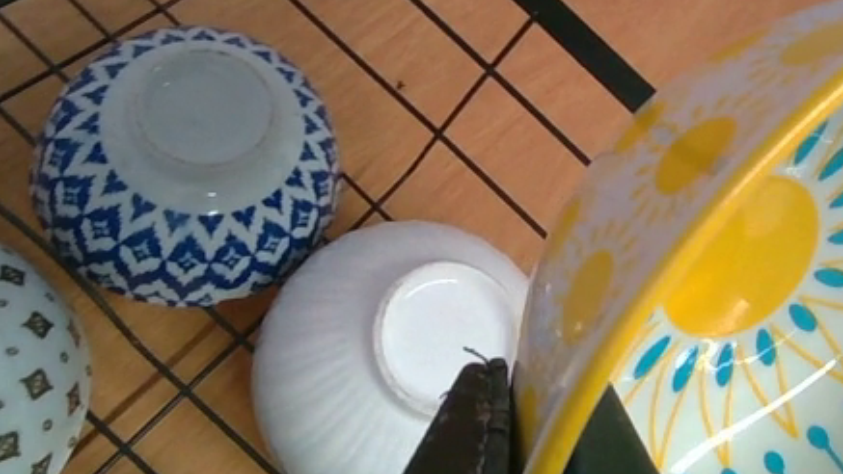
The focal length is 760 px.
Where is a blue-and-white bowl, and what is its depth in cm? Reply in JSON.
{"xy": [188, 168], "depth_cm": 26.0}
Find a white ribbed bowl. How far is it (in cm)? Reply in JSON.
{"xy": [380, 318], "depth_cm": 25.1}
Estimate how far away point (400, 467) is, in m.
0.247
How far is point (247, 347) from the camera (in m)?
0.302
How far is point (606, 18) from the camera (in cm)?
50.6
